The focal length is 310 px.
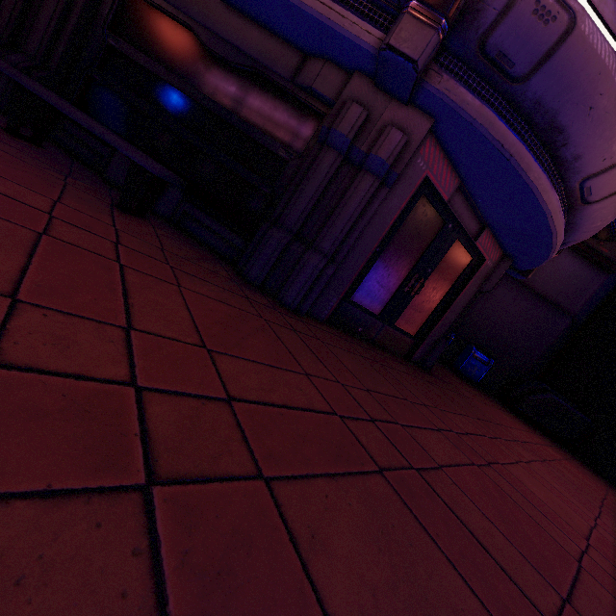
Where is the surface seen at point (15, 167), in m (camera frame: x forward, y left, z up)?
(2.67, 2.54, 1.22)

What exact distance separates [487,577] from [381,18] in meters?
4.89

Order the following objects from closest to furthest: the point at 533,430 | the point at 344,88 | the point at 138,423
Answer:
the point at 138,423 → the point at 344,88 → the point at 533,430

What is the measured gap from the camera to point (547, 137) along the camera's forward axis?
3633mm

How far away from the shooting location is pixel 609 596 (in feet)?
7.02

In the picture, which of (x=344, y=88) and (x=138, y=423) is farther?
(x=344, y=88)

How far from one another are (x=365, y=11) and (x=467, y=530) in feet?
16.0

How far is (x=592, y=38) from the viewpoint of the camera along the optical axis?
9.81 ft

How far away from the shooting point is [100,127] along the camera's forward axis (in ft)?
10.9

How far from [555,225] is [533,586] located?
14.6ft

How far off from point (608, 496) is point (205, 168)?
10195 mm

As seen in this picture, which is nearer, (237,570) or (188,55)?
(237,570)

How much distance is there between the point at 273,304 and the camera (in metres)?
3.87

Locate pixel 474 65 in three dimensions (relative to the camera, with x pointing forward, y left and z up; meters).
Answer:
(3.34, -1.80, 2.62)

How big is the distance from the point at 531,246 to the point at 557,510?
400cm

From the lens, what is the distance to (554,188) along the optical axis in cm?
412

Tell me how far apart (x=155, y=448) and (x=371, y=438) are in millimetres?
1484

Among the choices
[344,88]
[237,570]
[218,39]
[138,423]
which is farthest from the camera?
[218,39]

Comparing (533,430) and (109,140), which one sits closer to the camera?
(109,140)

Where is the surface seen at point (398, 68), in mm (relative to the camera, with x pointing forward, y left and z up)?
(3256, -961, 2528)

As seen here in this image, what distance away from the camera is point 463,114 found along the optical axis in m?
3.40

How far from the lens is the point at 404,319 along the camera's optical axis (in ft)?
19.6

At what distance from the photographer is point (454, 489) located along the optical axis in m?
2.18
